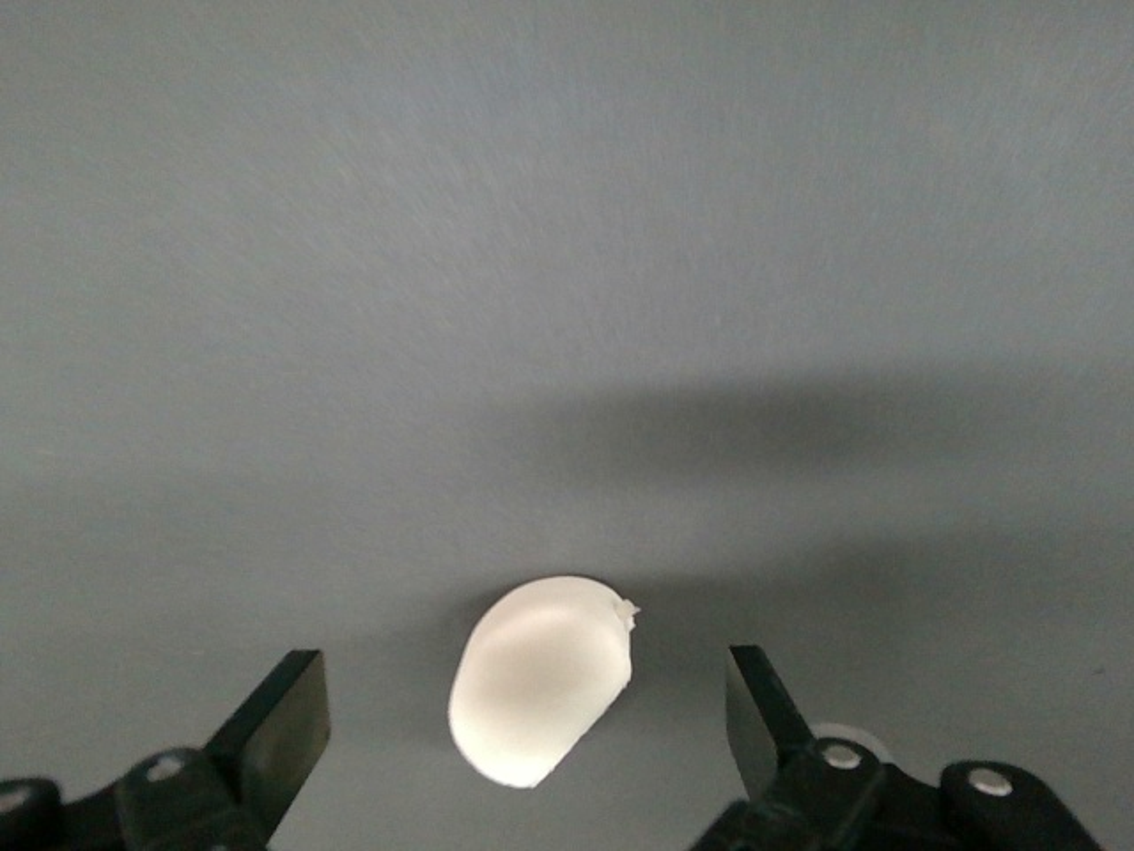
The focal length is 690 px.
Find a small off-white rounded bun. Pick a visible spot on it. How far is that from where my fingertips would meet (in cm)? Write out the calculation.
Where the fingertips would meet: pixel (529, 692), depth ~ 16.4 cm
Small off-white rounded bun: pixel (544, 663), depth ~ 20.6 cm
Forward = object depth - fingertip depth = 20.6 - 16.4 = 4.2 cm
Right of the fingertips ~ 0.2 cm
Down from the fingertips ~ 0.7 cm
Distance = sqrt(forward**2 + right**2 + down**2) = sqrt(4.2**2 + 0.2**2 + 0.7**2) = 4.3 cm
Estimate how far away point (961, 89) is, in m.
0.195
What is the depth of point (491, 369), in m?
0.219
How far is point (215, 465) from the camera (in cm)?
23.0
